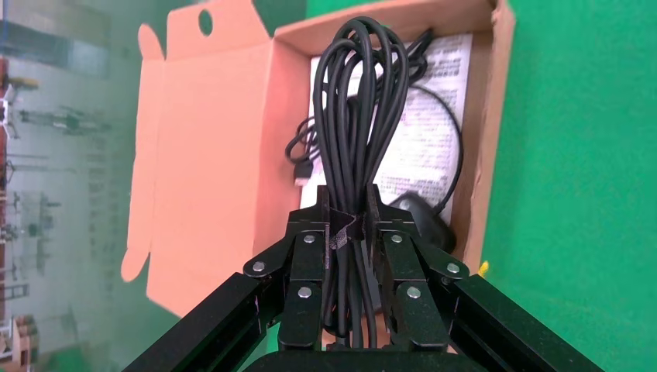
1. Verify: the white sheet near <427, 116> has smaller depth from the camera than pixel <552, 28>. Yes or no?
No.
